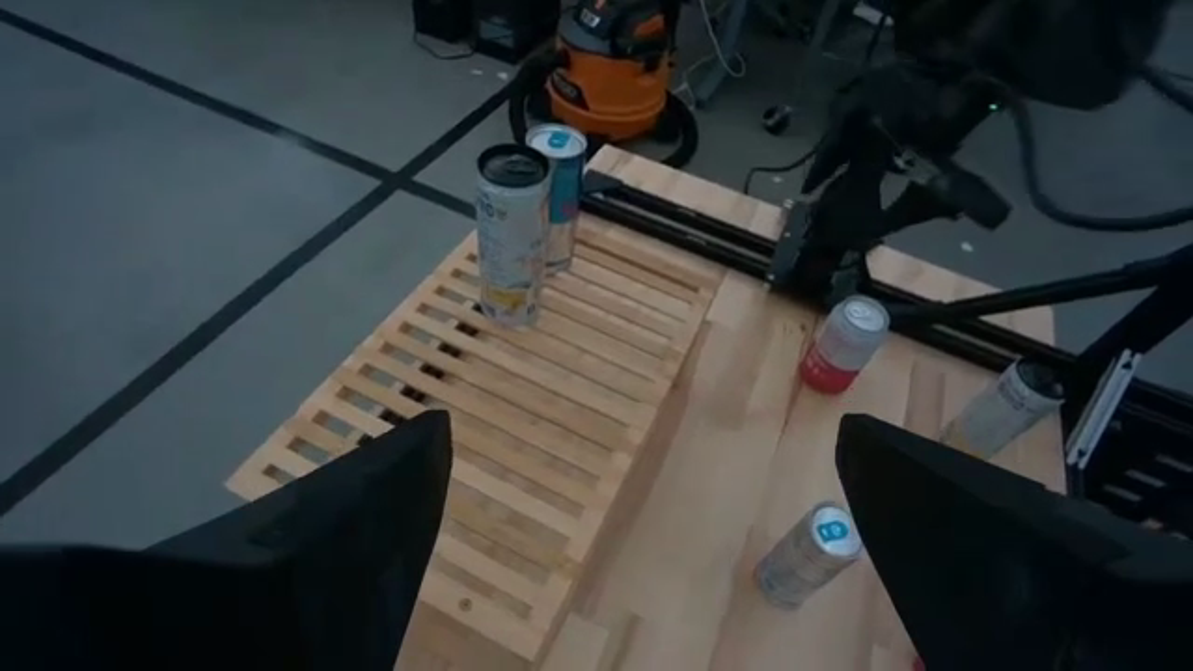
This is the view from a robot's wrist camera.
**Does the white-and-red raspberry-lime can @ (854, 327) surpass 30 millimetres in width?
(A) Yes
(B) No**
A

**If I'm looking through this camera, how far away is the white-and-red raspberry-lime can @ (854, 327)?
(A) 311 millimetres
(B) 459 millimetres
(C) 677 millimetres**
C

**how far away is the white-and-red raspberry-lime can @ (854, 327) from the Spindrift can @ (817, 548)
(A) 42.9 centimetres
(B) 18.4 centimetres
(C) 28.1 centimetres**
C

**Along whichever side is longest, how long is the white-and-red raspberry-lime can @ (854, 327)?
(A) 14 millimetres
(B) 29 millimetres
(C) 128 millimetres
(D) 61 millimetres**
C

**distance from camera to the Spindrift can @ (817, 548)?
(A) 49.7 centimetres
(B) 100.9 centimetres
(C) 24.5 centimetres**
A

